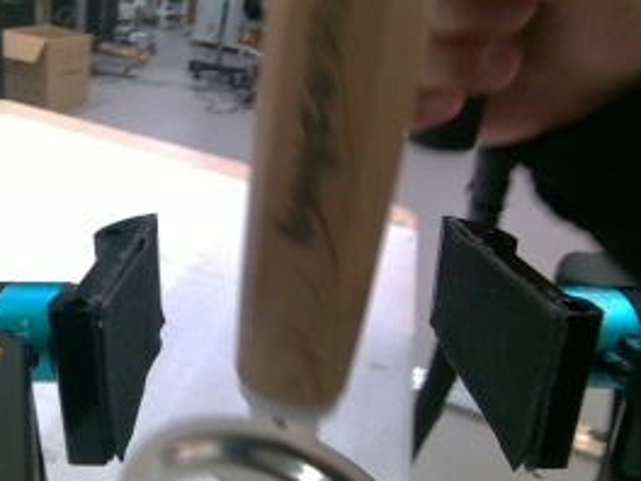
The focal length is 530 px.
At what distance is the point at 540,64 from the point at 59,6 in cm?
378.6

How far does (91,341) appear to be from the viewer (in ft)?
0.227

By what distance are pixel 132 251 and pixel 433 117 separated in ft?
0.372

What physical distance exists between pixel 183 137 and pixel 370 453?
7.807 ft

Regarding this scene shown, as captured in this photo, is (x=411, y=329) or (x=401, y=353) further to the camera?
(x=411, y=329)

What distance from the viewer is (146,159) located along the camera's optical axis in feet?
1.842

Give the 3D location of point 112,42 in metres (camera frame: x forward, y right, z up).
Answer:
(3.447, -1.436, 1.376)

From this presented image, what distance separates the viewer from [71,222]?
15.84 inches

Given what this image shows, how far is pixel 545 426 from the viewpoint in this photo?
7.9 cm

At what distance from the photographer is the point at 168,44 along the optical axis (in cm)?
428.0

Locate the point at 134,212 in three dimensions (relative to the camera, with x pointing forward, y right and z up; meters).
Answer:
(0.443, -0.163, 0.024)

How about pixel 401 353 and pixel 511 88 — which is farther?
pixel 401 353

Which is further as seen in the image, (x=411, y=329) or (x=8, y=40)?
(x=8, y=40)

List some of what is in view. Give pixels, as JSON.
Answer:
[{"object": "metal ring", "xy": [256, 477]}]

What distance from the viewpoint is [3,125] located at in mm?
548

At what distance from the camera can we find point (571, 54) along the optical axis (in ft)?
0.597

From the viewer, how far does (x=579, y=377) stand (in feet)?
0.255

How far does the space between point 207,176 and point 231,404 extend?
12.98 inches
